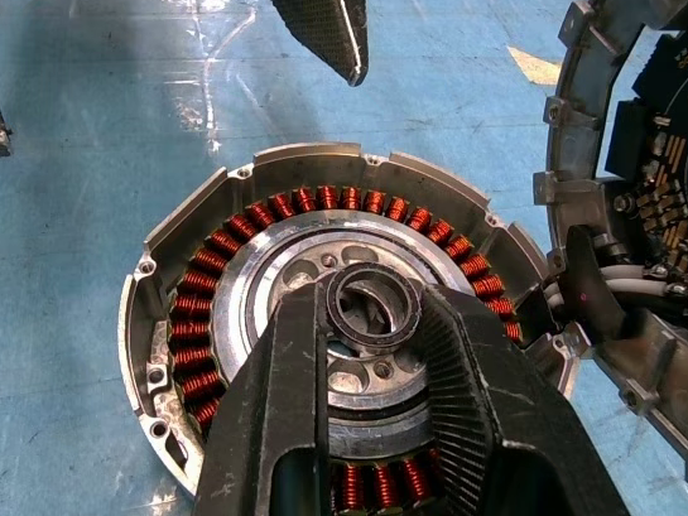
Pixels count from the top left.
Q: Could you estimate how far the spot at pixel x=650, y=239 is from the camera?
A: Around 9.1 centimetres
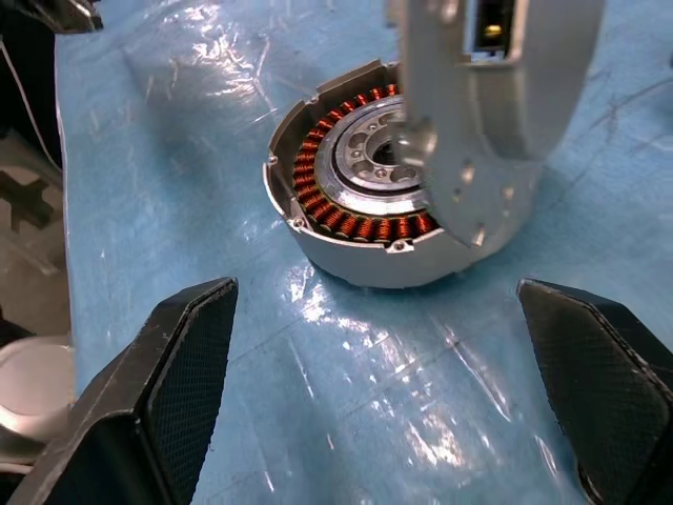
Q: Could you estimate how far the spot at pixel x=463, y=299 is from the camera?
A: Around 13.6 centimetres
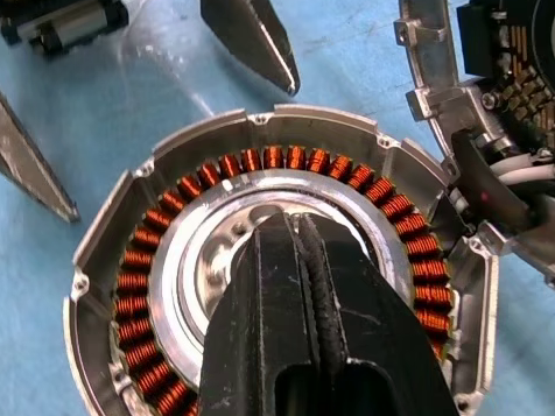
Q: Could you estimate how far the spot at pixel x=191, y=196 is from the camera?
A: Around 12.0 centimetres
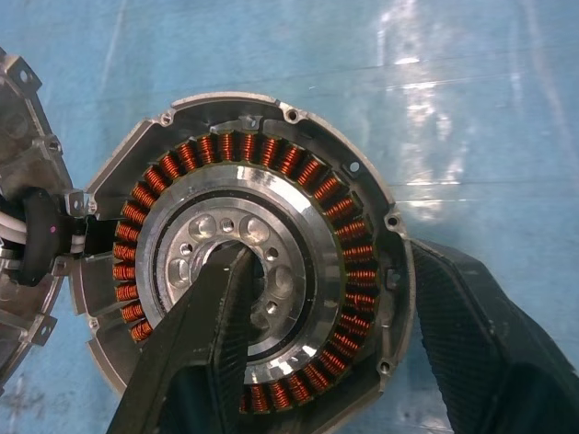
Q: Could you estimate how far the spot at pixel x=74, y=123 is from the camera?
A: Around 15.2 centimetres
